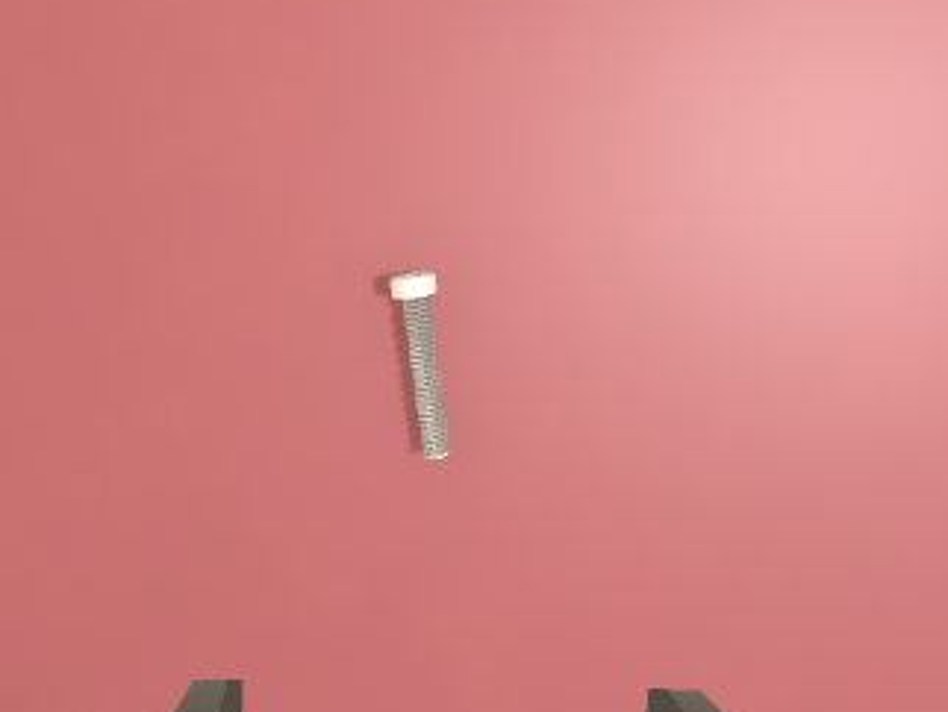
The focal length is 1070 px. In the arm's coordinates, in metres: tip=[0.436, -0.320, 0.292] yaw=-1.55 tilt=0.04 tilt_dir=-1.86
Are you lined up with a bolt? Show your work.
Bolt: at (422, 357)
Spot straight below the gripper: (373, 345)
Gap right in the image ≈ 0.016 m
Gap up in the image ≈ -0.002 m
Image right, in the arm's axes = (cos(yaw), sin(yaw)) = (cos(-1.55), sin(-1.55)) = (0.021, -1.000)
Image up, in the arm's axes = (-sin(yaw), cos(yaw)) = (1.000, 0.021)
Move = gap right · image right + gap up · image up = 0.016 · (0.021, -1.000) + (-0.002) · (1.000, 0.021) = (-0.002, -0.016) m
Target = tip + move = (0.436, -0.320) + (-0.002, -0.016) = (0.434, -0.336) m
Distance to move = √((-0.002)² + (-0.016)²) = 0.016 m
Lined up (within 0.02 m)? 0.016 < 0.02, so yes
